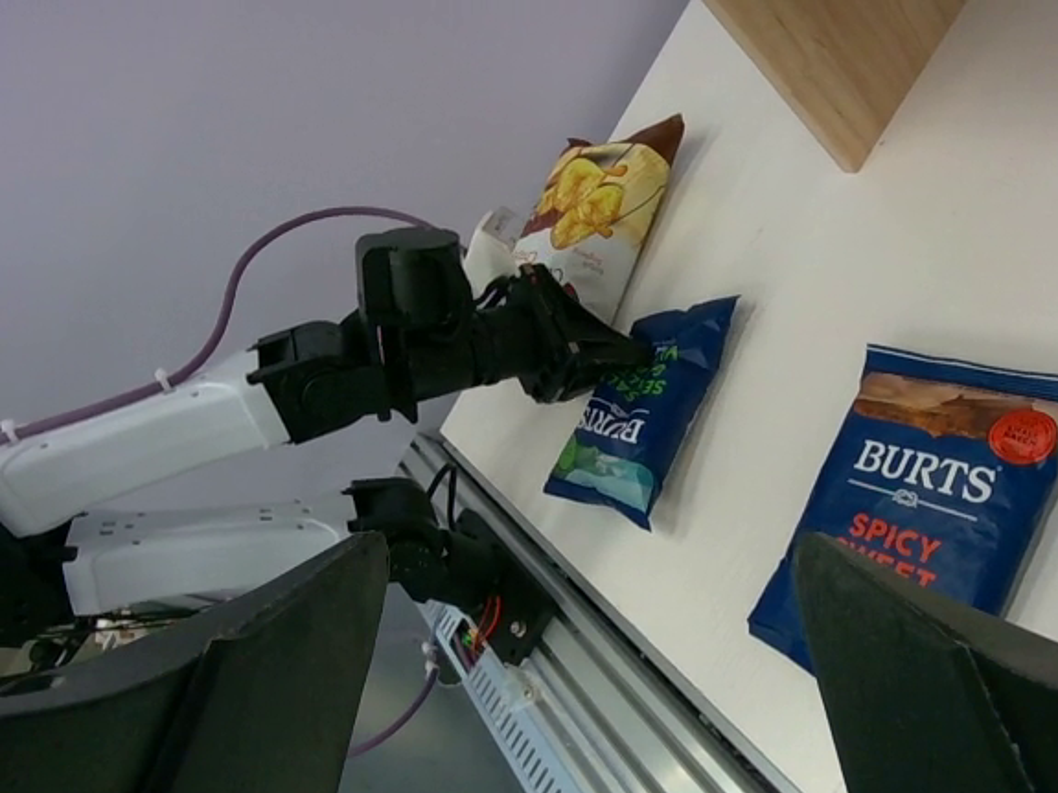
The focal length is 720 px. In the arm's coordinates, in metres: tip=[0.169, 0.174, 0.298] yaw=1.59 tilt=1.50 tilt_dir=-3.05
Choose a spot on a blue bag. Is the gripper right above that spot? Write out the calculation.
Blue bag: at (939, 473)
Spot straight below the gripper: (1050, 751)
Error right in the image ~ 0.000 m
Error up in the image ~ 0.134 m
Image right, in the arm's axes = (cos(yaw), sin(yaw)) = (cos(1.59), sin(1.59)) = (-0.019, 1.000)
Image up, in the arm's axes = (-sin(yaw), cos(yaw)) = (-1.000, -0.019)
Move = error right * image right + error up * image up = 0.000 * (-0.019, 1.000) + 0.134 * (-1.000, -0.019) = (-0.134, -0.003) m
Target = tip + move = (0.169, 0.174) + (-0.134, -0.003) = (0.035, 0.171) m
Length of the move = sqrt((-0.134)**2 + (-0.003)**2) = 0.134 m
Lined up (within 0.02 m)? 0.134 >= 0.02, so no
